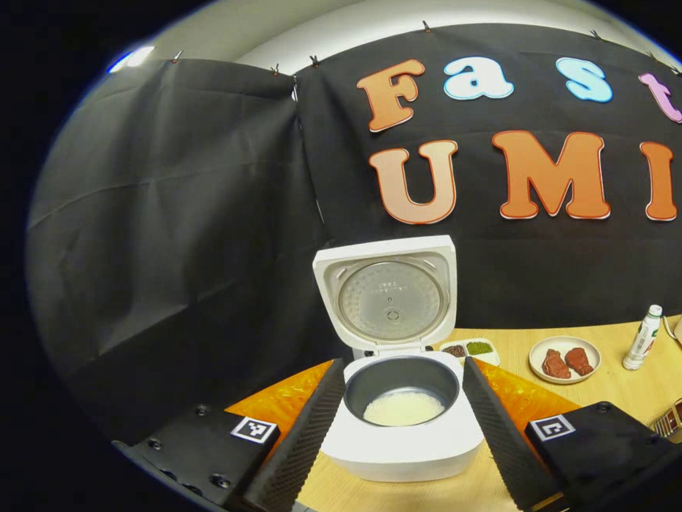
Measured point to point, the surface at <215, 386> and the rice cooker at pixel <404, 416> are 0.581 m apart.
From the viewpoint of this photo, the rice cooker at pixel <404, 416> is 0.387 m away.
The scene depth at the surface at <414, 379> is 0.449 m.
Going straight from the surface at <414, 379> to the surface at <509, 194> covers 0.617 m.
Seen from the camera, the surface at <416, 244> lies at a depth of 0.380 m.
A straight line from the surface at <570, 184> to the surface at <543, 190> would be 0.090 m long.
The 3D distance between the surface at <529, 112> and the surface at <416, 244> comes to 0.609 m.
Of the surface at <543, 190> and the surface at <215, 386>, the one with the larger depth is the surface at <215, 386>.
